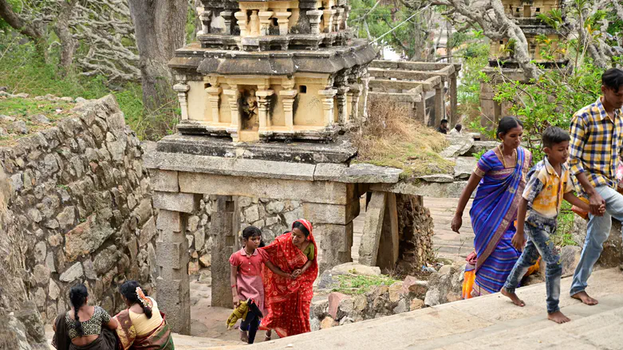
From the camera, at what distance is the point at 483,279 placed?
19.5 ft

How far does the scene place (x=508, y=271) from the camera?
229 inches

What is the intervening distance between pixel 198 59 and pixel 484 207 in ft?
15.7

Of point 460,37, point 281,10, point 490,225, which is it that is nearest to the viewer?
point 490,225

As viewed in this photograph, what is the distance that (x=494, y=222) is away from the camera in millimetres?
5770

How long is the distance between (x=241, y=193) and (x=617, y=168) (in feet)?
16.4

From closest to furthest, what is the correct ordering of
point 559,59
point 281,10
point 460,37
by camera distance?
1. point 281,10
2. point 559,59
3. point 460,37

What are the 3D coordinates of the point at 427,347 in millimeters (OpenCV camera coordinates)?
(691, 1023, 4625)

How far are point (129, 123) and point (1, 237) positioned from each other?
29.4 feet

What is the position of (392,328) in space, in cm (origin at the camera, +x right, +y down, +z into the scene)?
(51, 97, 492)

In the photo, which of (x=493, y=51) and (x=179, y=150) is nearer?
(x=179, y=150)

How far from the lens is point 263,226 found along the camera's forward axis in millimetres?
13578

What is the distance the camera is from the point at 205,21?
31.5 ft

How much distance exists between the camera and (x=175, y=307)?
9727 mm

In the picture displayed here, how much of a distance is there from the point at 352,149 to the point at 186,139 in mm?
2048

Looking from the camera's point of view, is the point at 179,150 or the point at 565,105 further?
the point at 179,150

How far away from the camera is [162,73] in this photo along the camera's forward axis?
14258mm

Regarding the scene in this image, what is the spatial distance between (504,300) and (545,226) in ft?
2.62

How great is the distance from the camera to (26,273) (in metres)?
8.10

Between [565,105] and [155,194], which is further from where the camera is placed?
[155,194]

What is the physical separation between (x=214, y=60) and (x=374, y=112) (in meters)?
2.22

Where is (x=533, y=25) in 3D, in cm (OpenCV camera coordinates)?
(493, -333, 1731)

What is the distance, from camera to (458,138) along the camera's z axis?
1034 centimetres
